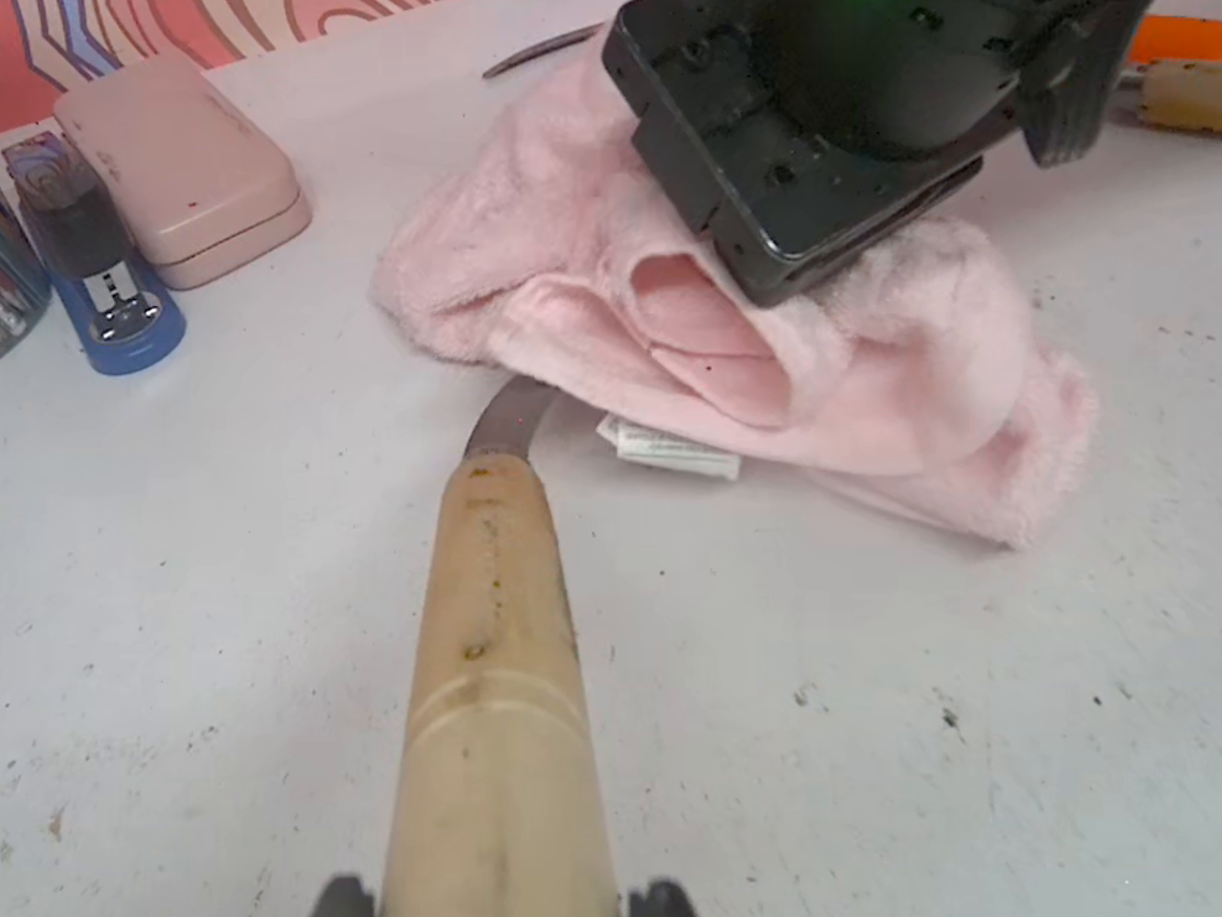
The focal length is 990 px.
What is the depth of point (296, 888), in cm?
21.7
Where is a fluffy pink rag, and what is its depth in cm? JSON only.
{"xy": [901, 385], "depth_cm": 24.3}
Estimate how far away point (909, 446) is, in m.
0.24
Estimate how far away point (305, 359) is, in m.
0.35
